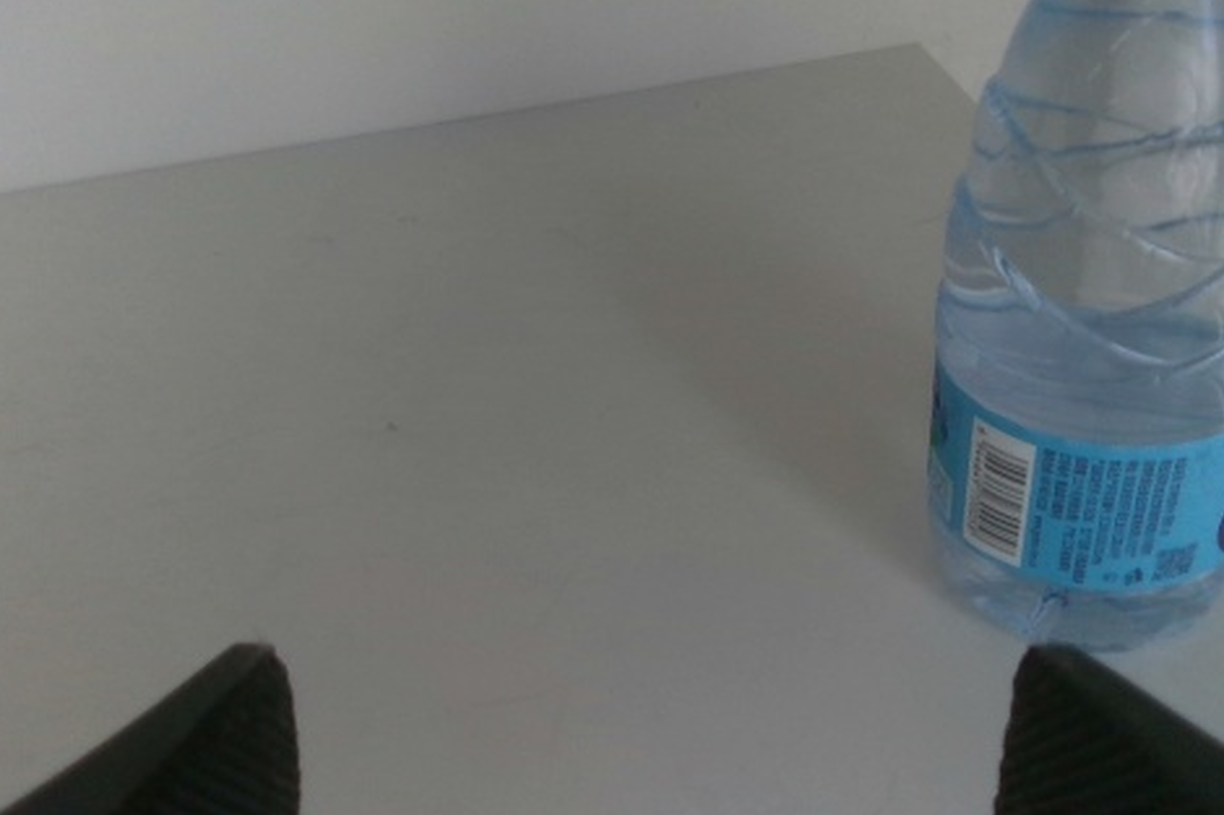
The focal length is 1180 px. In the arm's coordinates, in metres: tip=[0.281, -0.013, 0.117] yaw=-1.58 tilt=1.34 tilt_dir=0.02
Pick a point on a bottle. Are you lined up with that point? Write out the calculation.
Bottle: pixel (1128, 225)
Where the gripper would land, going straight down: below the picture
Gap right in the picture ~ 0.086 m
Gap up in the picture ~ 0.106 m
Picture right, in the arm's axes = (cos(yaw), sin(yaw)) = (cos(-1.58), sin(-1.58)) = (-0.009, -1.000)
Picture up, in the arm's axes = (-sin(yaw), cos(yaw)) = (1.000, -0.009)
Move = gap right * picture right + gap up * picture up = 0.086 * (-0.009, -1.000) + 0.106 * (1.000, -0.009) = (0.105, -0.087) m
Target = tip + move = (0.281, -0.013) + (0.105, -0.087) = (0.386, -0.100) m
Length of the move = sqrt(0.105**2 + (-0.087)**2) = 0.136 m
Lined up (within 0.02 m)? 0.136 >= 0.02, so no
